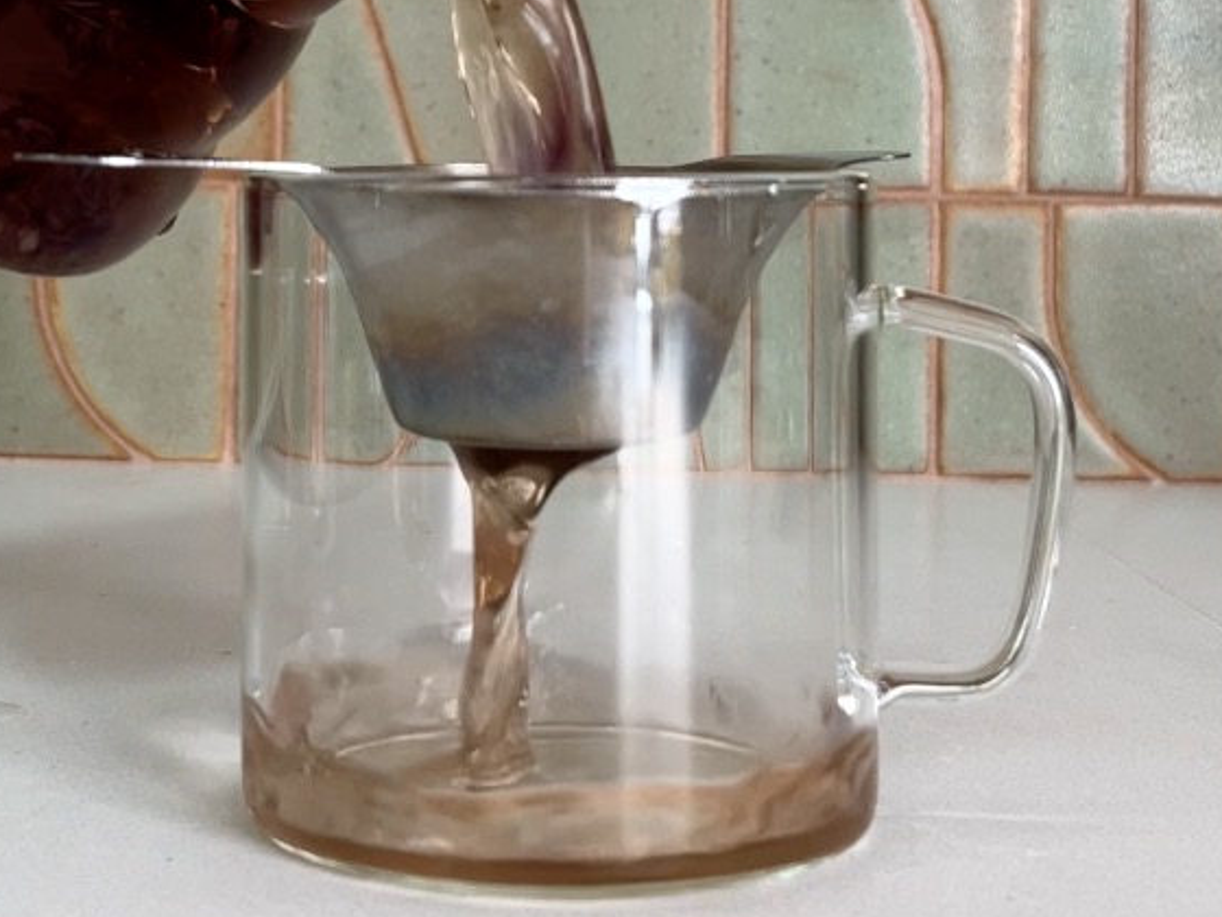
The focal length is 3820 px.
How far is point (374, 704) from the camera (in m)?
0.487
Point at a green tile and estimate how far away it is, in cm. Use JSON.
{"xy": [1214, 57], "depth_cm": 78.1}
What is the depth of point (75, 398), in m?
0.785
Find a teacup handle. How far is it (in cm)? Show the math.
Position in the image: (1046, 463)
Opposite edges: (974, 302), (1007, 675)
Apparent span = sqrt((1007 - 974)**2 + (675 - 302)**2) = 374 px
True span ~ 4.9 cm
Distance from the camera = focal length * true span / apparent span = 3820 * 4.9 / 374 = 50.0 cm
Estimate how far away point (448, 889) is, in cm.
47.2
